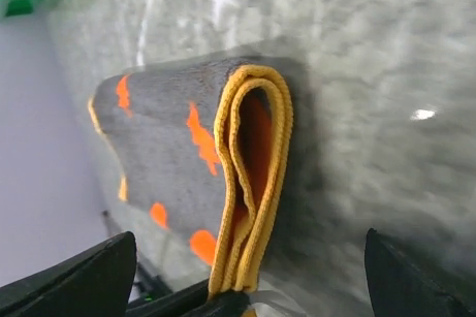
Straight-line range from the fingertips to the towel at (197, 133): 9.0 cm.
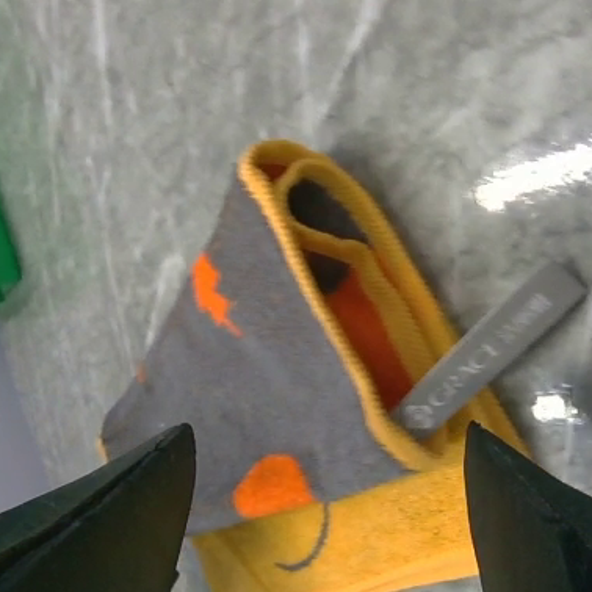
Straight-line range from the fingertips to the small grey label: 4.9 cm.
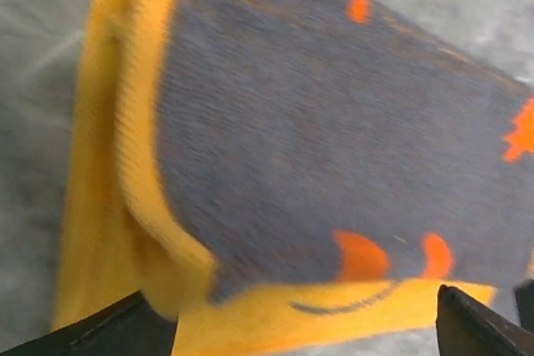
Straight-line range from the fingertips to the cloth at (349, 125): 6.4 cm.
